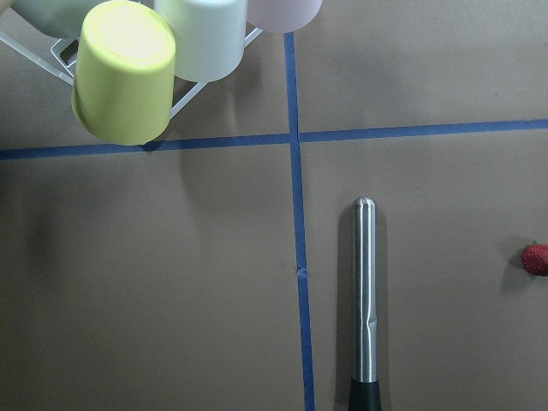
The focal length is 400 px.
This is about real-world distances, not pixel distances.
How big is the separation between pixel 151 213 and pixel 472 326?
336 mm

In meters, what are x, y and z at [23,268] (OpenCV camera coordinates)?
(-0.252, 0.061, 0.398)

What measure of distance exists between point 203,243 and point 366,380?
7.95 inches

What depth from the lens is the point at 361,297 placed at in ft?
1.232

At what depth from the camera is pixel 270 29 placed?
32.4 cm

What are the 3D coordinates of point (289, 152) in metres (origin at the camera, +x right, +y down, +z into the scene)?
(0.015, -0.055, 0.398)

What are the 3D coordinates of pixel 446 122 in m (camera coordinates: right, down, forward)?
(0.172, -0.086, 0.397)

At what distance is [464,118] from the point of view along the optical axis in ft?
1.303

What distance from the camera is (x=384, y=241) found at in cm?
39.4

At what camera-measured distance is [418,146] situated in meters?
0.397

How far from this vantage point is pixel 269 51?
402 millimetres

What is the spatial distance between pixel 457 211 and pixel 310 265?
155 mm

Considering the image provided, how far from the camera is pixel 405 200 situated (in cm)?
39.5

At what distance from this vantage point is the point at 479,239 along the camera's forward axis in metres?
0.393

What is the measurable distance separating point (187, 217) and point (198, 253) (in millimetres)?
38

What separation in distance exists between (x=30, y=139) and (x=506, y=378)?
530 mm

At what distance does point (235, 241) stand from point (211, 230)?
0.026 metres

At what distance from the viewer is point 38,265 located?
39.8 centimetres
